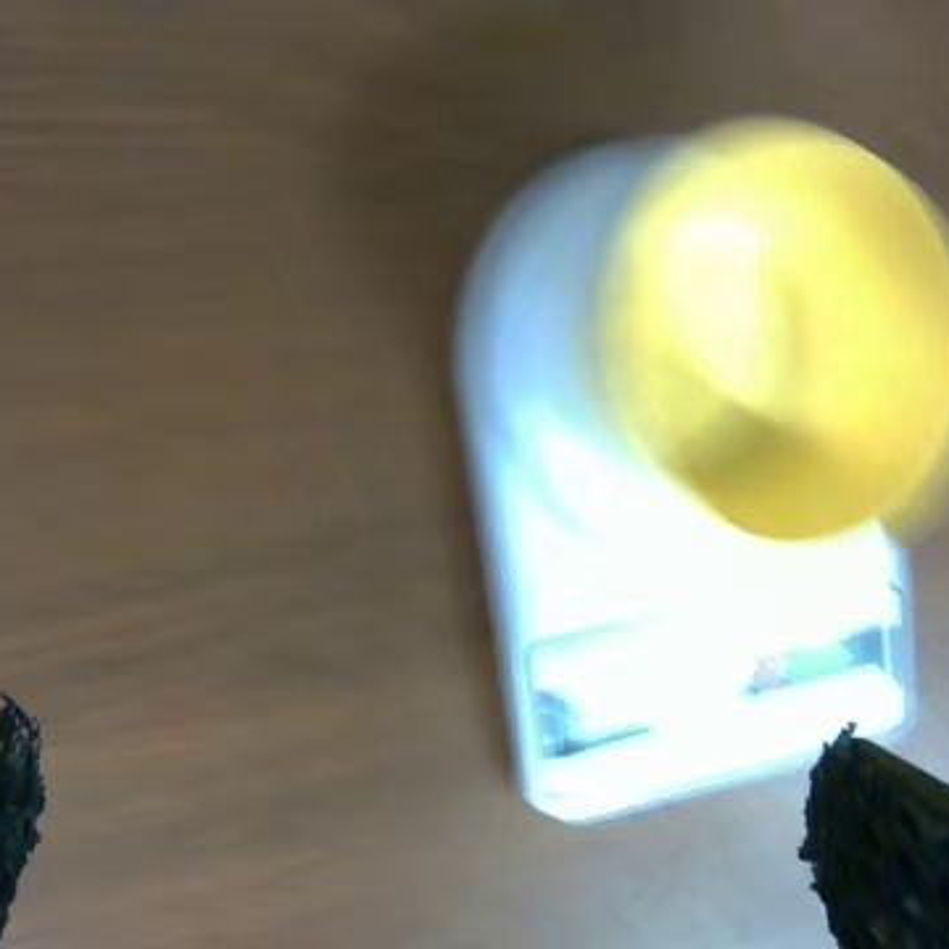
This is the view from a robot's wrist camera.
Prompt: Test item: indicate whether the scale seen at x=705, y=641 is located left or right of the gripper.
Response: right

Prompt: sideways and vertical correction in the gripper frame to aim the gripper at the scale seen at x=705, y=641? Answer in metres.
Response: 0.093 right and 0.112 down

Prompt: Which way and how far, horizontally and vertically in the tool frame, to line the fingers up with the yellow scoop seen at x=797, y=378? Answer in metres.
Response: 0.121 right and 0.025 down

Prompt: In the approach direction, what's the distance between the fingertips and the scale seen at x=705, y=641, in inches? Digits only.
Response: 6.8

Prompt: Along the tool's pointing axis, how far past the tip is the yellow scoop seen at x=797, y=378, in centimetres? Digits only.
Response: 20.2

